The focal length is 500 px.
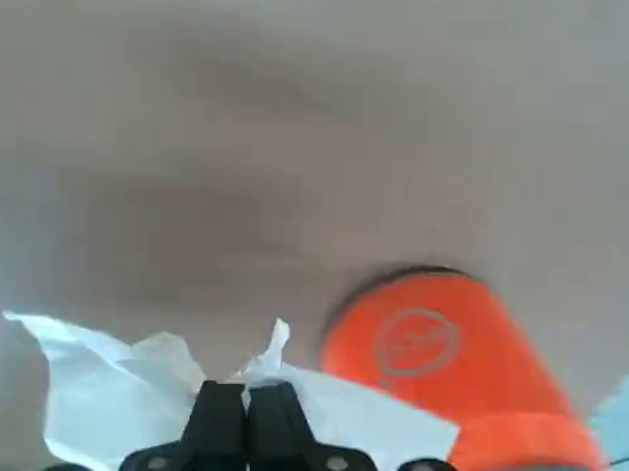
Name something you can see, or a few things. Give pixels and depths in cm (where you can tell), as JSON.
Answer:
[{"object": "tissue", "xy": [103, 385]}, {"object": "orange bin", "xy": [436, 348], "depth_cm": 36.6}]

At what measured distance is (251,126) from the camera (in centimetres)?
36.8

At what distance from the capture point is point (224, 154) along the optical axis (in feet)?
1.233

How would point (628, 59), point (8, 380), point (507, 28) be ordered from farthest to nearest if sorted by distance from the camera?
point (8, 380), point (628, 59), point (507, 28)

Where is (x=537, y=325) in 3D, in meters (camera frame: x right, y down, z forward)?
(0.225, 0.092, 0.512)

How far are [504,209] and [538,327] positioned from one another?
0.153m

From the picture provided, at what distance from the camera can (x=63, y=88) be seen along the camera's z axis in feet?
1.104

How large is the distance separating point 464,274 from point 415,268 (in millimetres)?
47

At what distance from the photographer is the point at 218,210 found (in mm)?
398

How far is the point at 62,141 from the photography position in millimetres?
353

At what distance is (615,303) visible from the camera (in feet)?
1.677

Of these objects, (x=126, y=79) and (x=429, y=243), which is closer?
(x=126, y=79)

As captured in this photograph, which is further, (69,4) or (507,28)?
(507,28)

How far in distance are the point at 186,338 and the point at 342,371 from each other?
0.150m

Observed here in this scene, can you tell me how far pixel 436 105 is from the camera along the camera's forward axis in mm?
382

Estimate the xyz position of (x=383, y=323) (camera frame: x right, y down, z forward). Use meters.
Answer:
(0.056, 0.072, 0.405)

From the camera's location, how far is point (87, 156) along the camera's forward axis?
1.187 ft

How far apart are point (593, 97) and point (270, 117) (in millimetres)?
251
